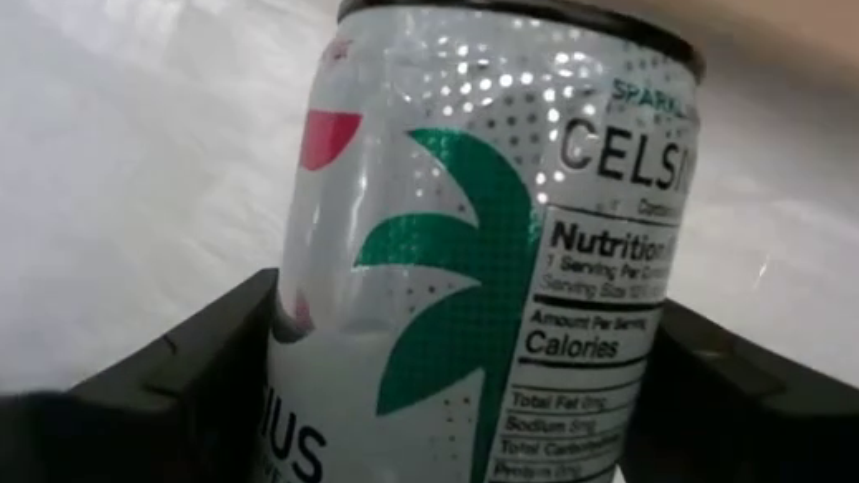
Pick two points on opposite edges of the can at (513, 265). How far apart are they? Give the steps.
Real size ~ 5.2 cm
Edges: (287, 230), (666, 290)
Apparent size = sqrt((666 - 287)**2 + (290 - 230)**2) = 384 px
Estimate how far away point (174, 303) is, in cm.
19.4
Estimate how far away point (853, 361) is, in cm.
17.4
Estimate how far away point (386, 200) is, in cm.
6.4
